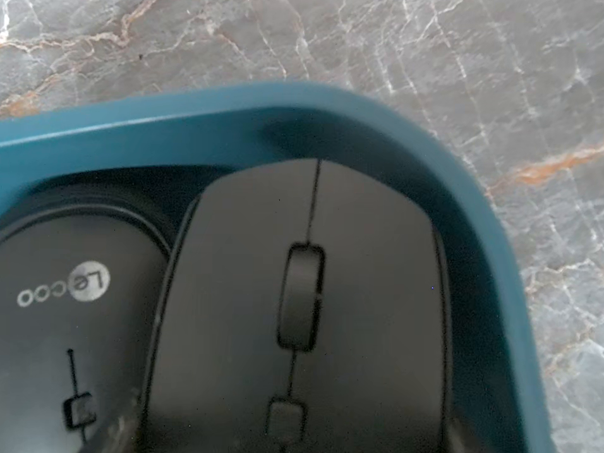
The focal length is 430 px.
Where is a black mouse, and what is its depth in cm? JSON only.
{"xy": [297, 287], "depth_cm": 7.6}
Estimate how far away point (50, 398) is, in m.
0.097
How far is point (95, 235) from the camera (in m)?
0.106
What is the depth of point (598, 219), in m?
0.149
